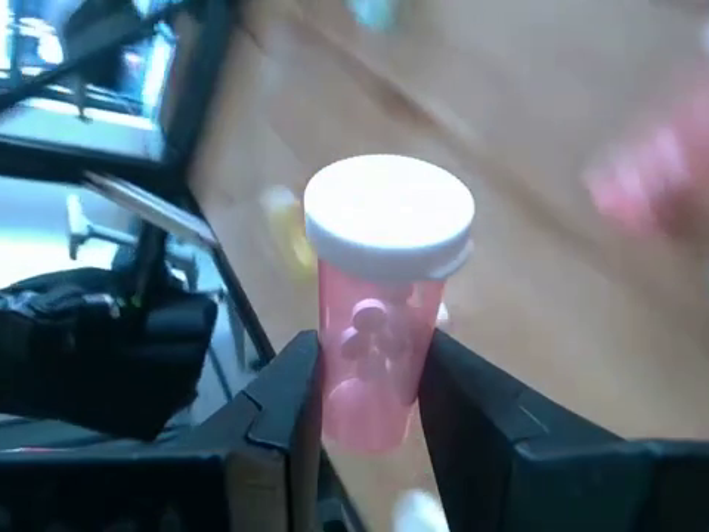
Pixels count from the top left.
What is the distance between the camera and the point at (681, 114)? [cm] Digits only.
18.6
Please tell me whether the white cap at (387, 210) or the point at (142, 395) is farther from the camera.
point at (142, 395)
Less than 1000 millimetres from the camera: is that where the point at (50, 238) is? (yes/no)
No
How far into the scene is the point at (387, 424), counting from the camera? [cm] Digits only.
10.1
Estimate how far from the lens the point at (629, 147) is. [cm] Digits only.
19.9
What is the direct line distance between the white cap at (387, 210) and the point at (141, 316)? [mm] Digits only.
673
